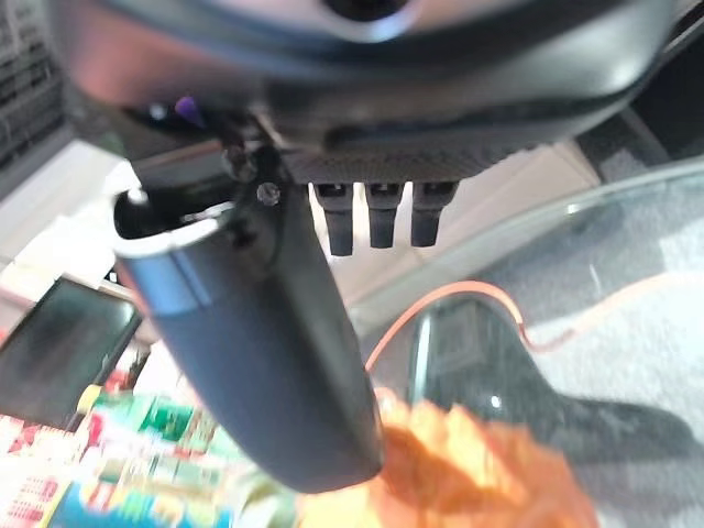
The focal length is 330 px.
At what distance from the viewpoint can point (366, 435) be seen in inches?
3.71

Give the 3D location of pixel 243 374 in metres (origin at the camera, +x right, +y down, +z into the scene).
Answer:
(-0.021, 0.020, 0.066)

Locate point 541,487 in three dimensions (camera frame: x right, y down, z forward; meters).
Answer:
(0.072, 0.080, 0.125)

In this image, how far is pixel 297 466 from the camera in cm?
8.5

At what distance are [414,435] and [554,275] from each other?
145mm

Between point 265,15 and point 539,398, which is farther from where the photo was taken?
point 539,398

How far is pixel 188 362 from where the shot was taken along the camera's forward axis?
0.065 m

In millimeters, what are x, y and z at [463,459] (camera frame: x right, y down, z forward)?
(47, 77, 138)

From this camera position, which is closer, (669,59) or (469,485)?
(469,485)

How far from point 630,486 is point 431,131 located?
17.7 centimetres

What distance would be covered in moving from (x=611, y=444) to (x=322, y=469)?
0.478 ft

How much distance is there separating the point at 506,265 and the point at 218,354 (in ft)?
0.833

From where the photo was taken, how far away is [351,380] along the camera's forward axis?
0.085m

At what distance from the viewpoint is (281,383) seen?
7.0 cm

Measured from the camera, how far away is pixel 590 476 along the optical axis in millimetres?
154

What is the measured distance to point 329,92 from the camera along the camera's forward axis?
4.6 cm

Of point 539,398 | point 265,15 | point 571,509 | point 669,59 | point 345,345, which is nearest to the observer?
point 265,15

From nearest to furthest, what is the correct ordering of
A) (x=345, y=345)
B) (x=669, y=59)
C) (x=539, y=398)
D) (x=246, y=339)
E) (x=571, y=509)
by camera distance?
1. (x=246, y=339)
2. (x=345, y=345)
3. (x=571, y=509)
4. (x=539, y=398)
5. (x=669, y=59)

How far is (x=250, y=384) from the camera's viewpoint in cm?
6.8

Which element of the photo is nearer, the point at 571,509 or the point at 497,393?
the point at 571,509

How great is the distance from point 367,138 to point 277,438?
68 millimetres

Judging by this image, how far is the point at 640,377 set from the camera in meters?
0.155

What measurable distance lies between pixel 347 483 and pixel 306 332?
57 mm
